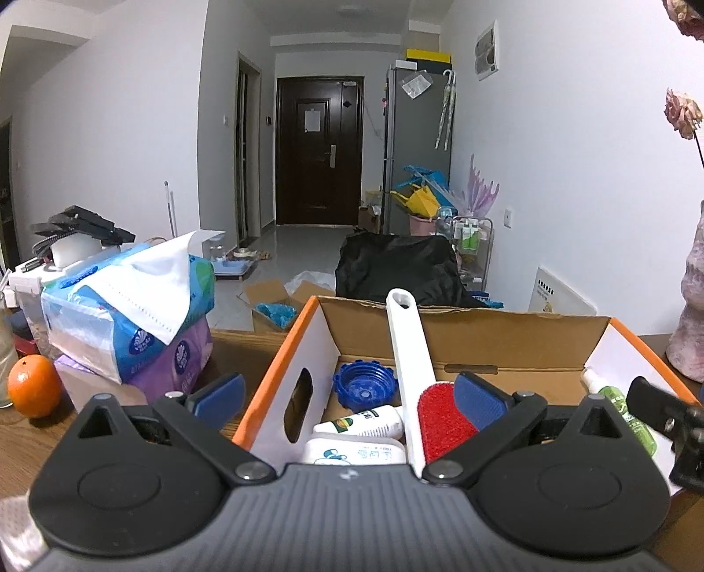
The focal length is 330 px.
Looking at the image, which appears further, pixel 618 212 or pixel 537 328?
pixel 618 212

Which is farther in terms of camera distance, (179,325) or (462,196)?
(462,196)

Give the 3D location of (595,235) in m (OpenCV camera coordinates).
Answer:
(0.792, -0.188, 0.836)

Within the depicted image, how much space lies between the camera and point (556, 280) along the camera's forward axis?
3.501 feet

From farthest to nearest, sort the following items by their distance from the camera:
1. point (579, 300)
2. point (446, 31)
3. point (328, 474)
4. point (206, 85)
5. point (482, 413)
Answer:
point (446, 31), point (206, 85), point (579, 300), point (482, 413), point (328, 474)

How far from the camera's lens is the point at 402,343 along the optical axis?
24.4 cm

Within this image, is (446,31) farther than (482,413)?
Yes

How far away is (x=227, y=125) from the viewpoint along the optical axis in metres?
2.597

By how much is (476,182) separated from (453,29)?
1593mm

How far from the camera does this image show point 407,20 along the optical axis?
2624 mm

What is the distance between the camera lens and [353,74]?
3.650 meters

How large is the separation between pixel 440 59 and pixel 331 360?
300.2 centimetres

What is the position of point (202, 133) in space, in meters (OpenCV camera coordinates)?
(-1.143, -1.235, 2.132)

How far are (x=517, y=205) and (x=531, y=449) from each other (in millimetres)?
1618

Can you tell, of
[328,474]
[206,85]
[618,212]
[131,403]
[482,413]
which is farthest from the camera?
[206,85]

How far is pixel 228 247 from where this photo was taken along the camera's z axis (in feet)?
9.613

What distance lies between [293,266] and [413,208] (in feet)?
3.771

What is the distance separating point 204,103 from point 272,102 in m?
2.031

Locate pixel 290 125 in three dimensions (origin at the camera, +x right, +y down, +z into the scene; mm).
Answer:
(-804, -2252, 3947)

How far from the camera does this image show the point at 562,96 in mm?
904

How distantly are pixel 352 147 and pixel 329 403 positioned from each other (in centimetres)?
432.9

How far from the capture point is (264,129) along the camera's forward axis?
3618 millimetres

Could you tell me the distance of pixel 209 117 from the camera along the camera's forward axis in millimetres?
2194
